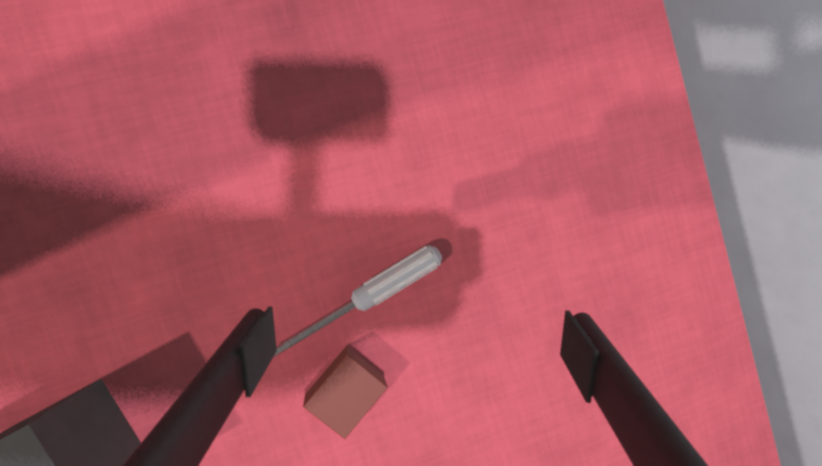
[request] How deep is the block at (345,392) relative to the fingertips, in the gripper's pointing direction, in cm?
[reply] Ignoring sideways offset, the block at (345,392) is ahead of the fingertips along the approach axis by 7.5 centimetres.
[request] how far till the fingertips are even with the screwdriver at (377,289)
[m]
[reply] For the fingertips to be even with the screwdriver at (377,289), the arm must advance 0.098 metres.
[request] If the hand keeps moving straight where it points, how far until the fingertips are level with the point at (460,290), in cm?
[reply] In the gripper's forward direction, the gap from the tips to the point at (460,290) measures 12.1 centimetres.
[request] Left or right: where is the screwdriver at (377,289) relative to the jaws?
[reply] The lateral correction needed for the screwdriver at (377,289) is to the left.
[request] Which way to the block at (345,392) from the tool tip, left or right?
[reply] Compared with the jaws, the block at (345,392) is off to the left.
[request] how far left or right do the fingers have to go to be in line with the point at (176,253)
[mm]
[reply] To be in line with the point at (176,253), the fingertips should slide 133 millimetres left.
